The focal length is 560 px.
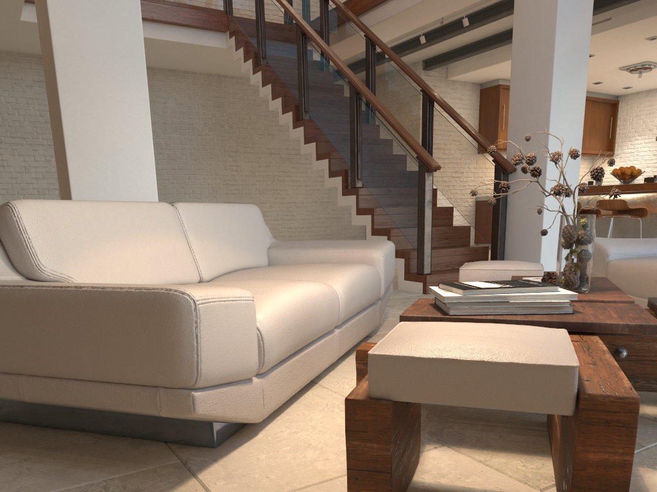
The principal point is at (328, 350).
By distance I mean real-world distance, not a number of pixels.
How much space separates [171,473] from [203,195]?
8.23 m

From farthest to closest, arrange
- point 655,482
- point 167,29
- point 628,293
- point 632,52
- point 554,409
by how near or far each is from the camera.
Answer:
point 632,52 > point 167,29 > point 628,293 > point 655,482 > point 554,409

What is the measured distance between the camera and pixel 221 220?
289 centimetres

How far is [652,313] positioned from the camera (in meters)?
2.07

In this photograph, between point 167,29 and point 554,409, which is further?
point 167,29

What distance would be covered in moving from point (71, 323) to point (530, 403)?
1.12 m

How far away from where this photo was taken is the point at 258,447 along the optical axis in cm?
170

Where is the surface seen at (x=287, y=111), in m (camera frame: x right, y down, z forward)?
(-0.47, -2.70, 6.33)

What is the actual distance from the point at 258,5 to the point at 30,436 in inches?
253

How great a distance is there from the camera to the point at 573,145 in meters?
4.84

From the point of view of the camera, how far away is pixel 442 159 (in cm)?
567

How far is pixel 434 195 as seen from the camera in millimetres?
5867

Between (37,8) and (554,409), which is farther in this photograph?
(37,8)

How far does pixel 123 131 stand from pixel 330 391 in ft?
6.17

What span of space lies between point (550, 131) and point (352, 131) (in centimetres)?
178

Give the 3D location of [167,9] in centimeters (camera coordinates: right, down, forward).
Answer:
(-199, -422, 691)

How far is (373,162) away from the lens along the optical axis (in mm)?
5187

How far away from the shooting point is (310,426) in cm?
185

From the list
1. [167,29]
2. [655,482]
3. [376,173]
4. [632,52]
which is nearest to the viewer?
[655,482]

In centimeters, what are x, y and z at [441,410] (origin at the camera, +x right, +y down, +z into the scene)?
(40, 22, 198)

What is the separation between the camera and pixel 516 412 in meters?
1.94

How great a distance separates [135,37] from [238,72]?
642 centimetres

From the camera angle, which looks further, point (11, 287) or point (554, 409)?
point (11, 287)
